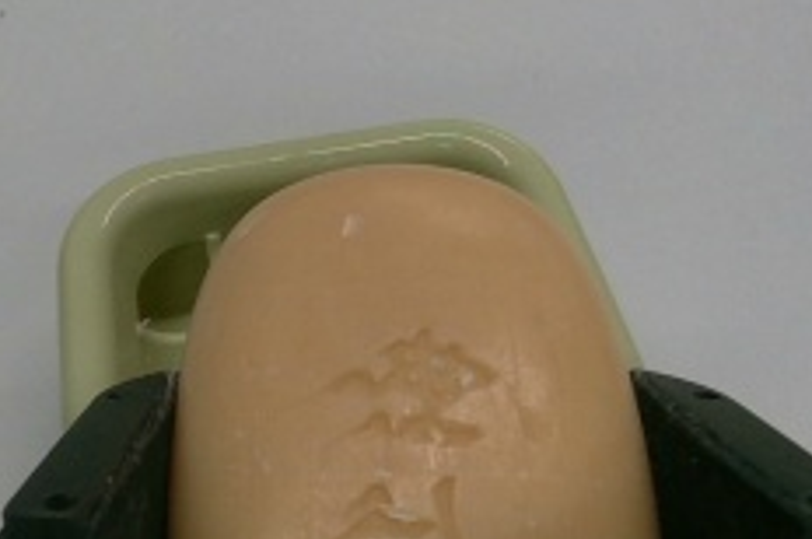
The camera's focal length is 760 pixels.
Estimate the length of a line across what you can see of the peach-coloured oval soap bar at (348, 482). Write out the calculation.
True span: about 5.1 cm
Edge pixels: (176, 482), (649, 482)
Span in the image = 649 - 176 = 473 px
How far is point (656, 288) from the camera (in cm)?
15.6
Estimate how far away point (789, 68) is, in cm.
18.2
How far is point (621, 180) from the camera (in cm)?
16.8
